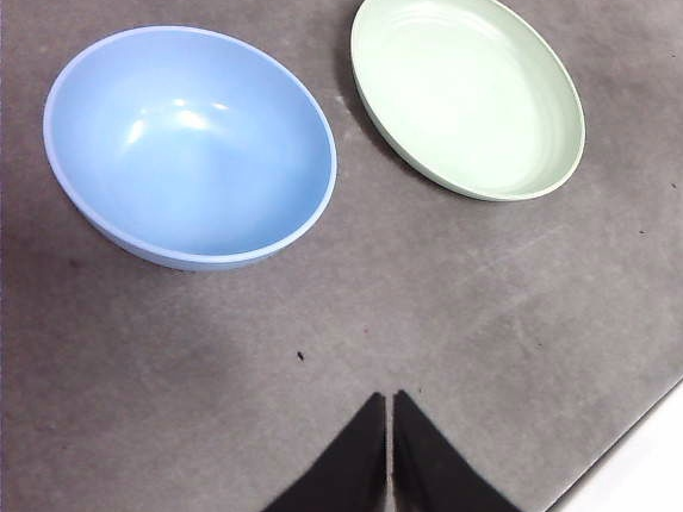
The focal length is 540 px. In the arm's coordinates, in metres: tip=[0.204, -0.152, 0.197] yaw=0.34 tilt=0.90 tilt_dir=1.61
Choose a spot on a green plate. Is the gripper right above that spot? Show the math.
Green plate: pixel (467, 91)
Going straight down, the gripper lands at: (270, 496)
Gap right in the image ≈ 0.124 m
Gap up in the image ≈ 0.306 m
Image right, in the arm's axes = (cos(yaw), sin(yaw)) = (cos(0.34), sin(0.34)) = (0.943, 0.333)
Image up, in the arm's axes = (-sin(yaw), cos(yaw)) = (-0.333, 0.943)
Move = gap right × image right + gap up × image up = 0.124 × (0.943, 0.333) + 0.306 × (-0.333, 0.943) = (0.015, 0.330) m
New position = tip + move = (0.204, -0.152) + (0.015, 0.330) = (0.219, 0.178) m
Length of the move = √(0.015² + 0.330²) = 0.330 m
Lined up (within 0.02 m)? 0.330 ≥ 0.02, so no
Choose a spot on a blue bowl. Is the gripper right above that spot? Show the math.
Blue bowl: pixel (192, 142)
Going straight down, the gripper lands at: (270, 496)
Gap right in the image ≈ -0.068 m
Gap up in the image ≈ 0.186 m
Image right, in the arm's axes = (cos(yaw), sin(yaw)) = (cos(0.34), sin(0.34)) = (0.943, 0.333)
Image up, in the arm's axes = (-sin(yaw), cos(yaw)) = (-0.333, 0.943)
Move = gap right × image right + gap up × image up = -0.068 × (0.943, 0.333) + 0.186 × (-0.333, 0.943) = (-0.126, 0.153) m
New position = tip + move = (0.204, -0.152) + (-0.126, 0.153) = (0.078, 0.001) m
Length of the move = √((-0.126)² + 0.153²) = 0.198 m
Lined up (within 0.02 m)? 0.198 ≥ 0.02, so no
